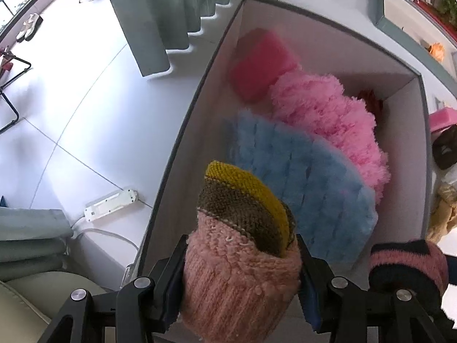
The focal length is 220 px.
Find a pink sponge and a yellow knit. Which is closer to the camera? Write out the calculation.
Pink sponge: pixel (252, 76), depth ≈ 20.0 cm
Yellow knit: pixel (232, 175), depth ≈ 8.6 cm
Compare the depths: 8.6 < 20.0
Closer to the camera: yellow knit
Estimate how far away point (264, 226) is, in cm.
7.7
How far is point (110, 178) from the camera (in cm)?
71.1
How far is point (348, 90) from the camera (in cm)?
23.2
